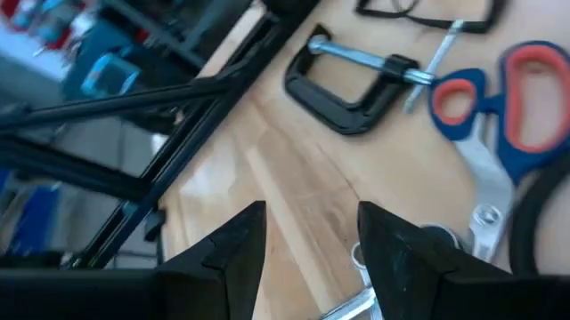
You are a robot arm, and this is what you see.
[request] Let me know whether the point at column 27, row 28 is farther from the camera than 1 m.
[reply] yes
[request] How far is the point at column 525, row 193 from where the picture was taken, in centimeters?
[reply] roughly 15.6 cm
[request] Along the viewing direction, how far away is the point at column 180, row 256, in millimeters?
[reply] roughly 63 mm
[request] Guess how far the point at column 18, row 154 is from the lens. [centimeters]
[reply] roughly 34.2 cm
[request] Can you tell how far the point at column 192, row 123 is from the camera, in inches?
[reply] roughly 17.8 in
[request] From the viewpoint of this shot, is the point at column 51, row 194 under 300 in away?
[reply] yes
